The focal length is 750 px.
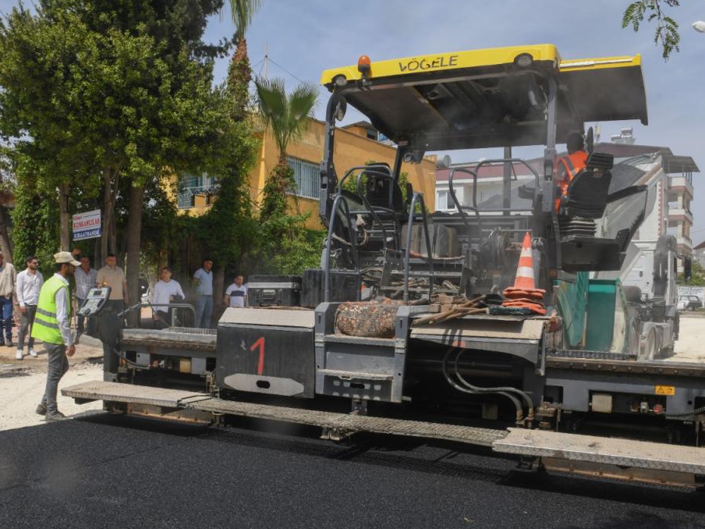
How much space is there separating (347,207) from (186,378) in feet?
6.67

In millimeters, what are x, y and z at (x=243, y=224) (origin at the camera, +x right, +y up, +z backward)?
(-2270, 838, -15747)

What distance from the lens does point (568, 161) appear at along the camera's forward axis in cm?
587

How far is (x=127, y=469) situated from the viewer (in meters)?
4.87

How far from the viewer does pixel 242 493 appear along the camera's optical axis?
4388mm

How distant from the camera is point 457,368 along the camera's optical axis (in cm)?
505

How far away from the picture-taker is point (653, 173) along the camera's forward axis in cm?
1294

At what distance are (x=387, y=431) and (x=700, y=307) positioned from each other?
50542 mm

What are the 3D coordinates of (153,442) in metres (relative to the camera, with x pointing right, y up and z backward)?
(-1.51, -1.34, -5.69)

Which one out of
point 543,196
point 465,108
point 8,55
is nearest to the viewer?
point 543,196

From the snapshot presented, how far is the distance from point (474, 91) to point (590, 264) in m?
1.62

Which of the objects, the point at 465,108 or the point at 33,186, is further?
the point at 33,186

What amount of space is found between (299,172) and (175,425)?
45.5ft

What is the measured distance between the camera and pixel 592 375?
4.61m

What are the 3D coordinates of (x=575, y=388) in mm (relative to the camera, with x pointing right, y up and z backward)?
(1377, -762, -4640)

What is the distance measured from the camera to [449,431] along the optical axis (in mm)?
4688

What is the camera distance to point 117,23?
11899 mm

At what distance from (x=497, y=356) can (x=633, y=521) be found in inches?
55.5

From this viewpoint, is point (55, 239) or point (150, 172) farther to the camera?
point (55, 239)

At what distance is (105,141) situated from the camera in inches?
450

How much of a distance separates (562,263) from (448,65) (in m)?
1.71

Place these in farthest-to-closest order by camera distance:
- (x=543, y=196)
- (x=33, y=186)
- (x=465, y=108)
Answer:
(x=33, y=186), (x=465, y=108), (x=543, y=196)
